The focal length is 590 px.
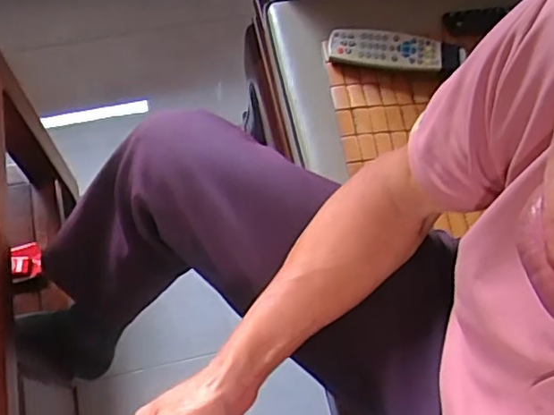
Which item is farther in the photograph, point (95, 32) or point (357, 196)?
point (95, 32)

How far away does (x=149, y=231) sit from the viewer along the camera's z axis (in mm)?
609

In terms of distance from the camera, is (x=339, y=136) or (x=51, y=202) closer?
(x=339, y=136)

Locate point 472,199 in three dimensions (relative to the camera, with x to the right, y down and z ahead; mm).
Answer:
(142, -6, 433)

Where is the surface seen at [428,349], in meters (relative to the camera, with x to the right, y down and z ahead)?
(0.137, 0.129, 0.539)

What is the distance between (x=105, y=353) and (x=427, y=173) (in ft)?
1.976

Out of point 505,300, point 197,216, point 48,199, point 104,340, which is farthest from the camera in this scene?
point 48,199

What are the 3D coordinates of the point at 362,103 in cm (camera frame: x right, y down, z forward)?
(11.3, -13.8, 78.7)

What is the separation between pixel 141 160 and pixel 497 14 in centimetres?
56.7

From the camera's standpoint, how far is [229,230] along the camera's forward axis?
1.865 feet

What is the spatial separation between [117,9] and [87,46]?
10.9 cm

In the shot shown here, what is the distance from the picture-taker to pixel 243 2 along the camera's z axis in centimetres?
143.2

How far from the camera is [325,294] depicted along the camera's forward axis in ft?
1.713

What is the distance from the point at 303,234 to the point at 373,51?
1.132ft

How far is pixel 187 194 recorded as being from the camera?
0.561 m

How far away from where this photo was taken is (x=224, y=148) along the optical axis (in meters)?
0.592

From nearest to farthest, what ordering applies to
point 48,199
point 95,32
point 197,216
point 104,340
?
1. point 197,216
2. point 104,340
3. point 48,199
4. point 95,32

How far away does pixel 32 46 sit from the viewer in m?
1.294

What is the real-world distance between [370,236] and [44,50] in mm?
1060

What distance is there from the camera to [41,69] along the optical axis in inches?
53.35

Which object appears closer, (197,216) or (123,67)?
(197,216)

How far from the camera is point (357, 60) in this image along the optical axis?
0.789 meters

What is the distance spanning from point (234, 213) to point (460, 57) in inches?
16.45
